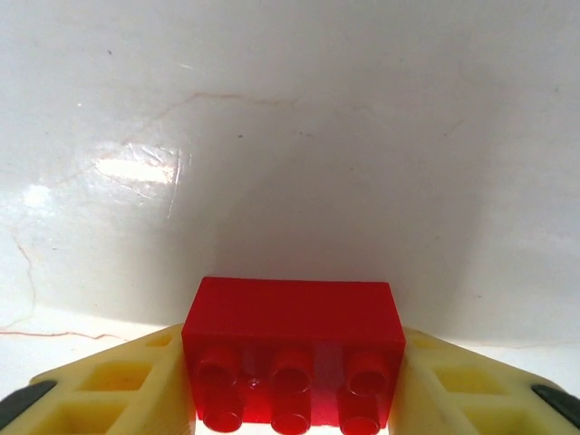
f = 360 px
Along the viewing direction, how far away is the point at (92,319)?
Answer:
~10.1 cm
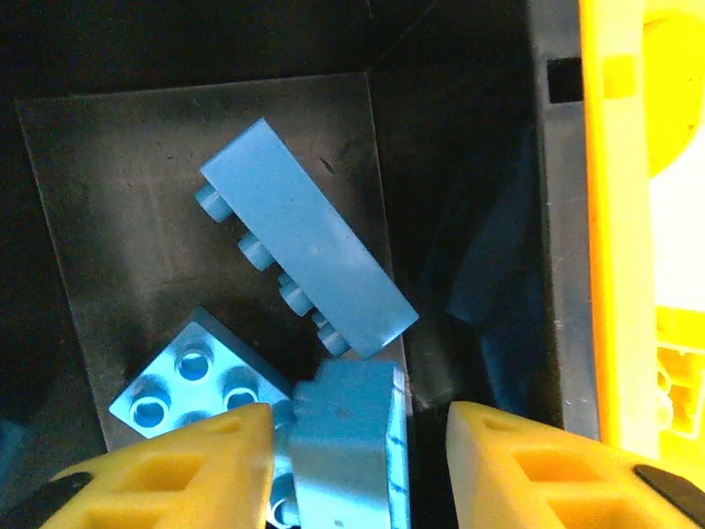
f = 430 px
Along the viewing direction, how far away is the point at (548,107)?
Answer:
~6.9 cm
